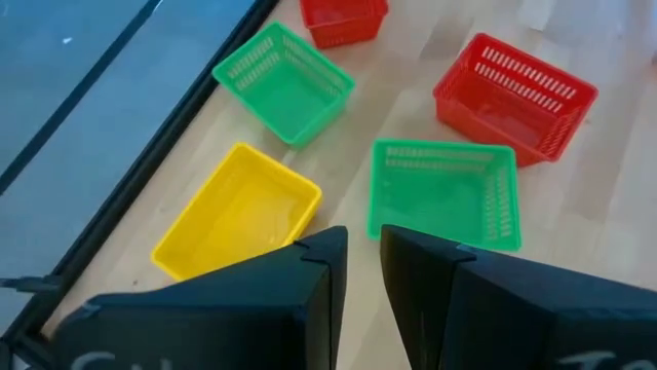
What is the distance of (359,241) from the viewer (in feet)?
1.277

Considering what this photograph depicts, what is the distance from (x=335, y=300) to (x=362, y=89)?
438 mm

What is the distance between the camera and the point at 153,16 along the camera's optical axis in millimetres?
1522

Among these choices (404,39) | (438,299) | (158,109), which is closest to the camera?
(438,299)

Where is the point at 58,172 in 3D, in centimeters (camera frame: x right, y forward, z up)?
(-103.7, 124.6, 5.8)

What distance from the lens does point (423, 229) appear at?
387 millimetres

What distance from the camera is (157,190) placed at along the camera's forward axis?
42.3 centimetres

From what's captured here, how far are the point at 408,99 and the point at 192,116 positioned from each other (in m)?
0.297

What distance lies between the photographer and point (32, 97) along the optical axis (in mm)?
1403

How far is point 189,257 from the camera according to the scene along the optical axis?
360 millimetres

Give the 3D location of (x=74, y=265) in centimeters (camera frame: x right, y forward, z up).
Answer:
(-29.7, 38.0, -9.1)

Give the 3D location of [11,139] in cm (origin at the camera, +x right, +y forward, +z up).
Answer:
(-129.3, 133.2, 19.5)

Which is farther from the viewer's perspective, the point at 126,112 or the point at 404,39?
the point at 126,112

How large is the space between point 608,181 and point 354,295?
339 mm

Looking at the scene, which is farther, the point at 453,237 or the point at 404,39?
the point at 404,39

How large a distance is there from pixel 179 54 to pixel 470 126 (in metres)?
1.400

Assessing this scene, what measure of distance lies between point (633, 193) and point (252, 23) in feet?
1.849

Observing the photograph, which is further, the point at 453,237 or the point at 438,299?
the point at 453,237

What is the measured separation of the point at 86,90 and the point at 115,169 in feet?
1.453

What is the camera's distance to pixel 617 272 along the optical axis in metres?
0.364

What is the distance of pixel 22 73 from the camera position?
4.774 feet

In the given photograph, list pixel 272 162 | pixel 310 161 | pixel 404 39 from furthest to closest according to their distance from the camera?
pixel 404 39, pixel 310 161, pixel 272 162

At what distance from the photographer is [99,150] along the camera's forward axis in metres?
1.270
